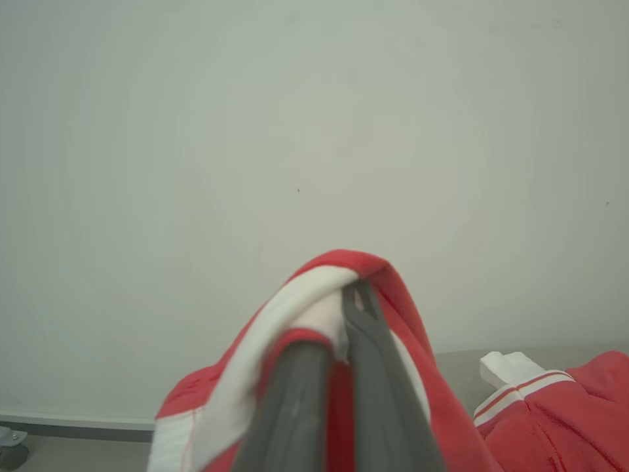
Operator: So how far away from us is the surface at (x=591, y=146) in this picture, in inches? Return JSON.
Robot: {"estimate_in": 18.6}
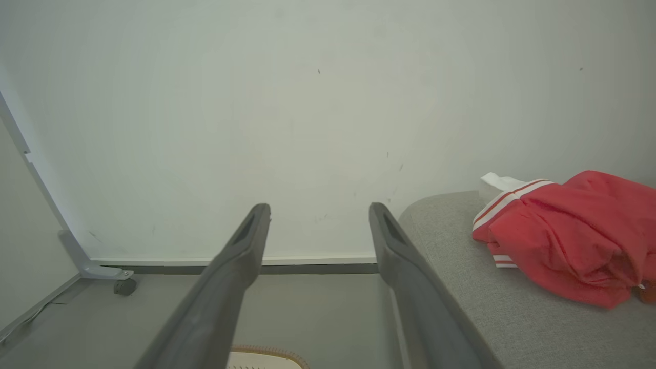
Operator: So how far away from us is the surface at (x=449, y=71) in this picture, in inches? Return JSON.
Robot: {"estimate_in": 20.3}
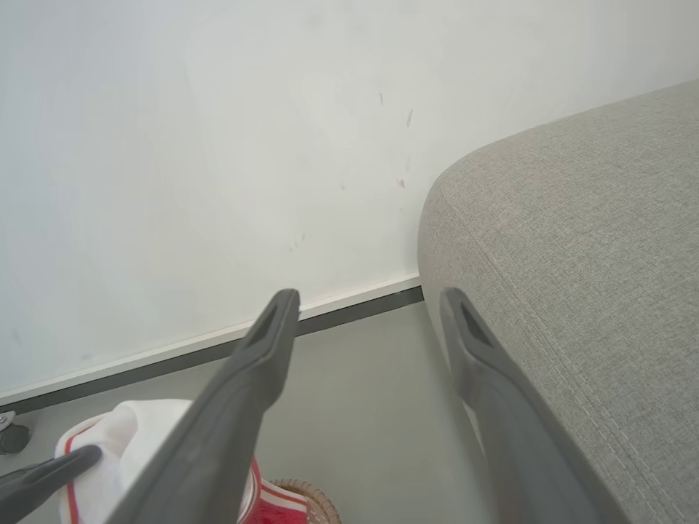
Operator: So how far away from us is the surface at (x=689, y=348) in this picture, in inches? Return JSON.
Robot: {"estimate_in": 5.5}
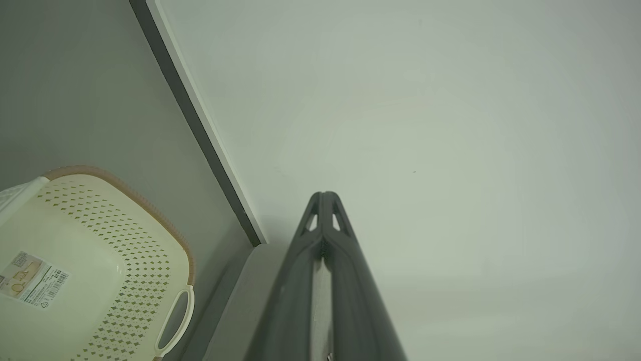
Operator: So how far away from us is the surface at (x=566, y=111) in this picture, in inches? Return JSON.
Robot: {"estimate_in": 21.1}
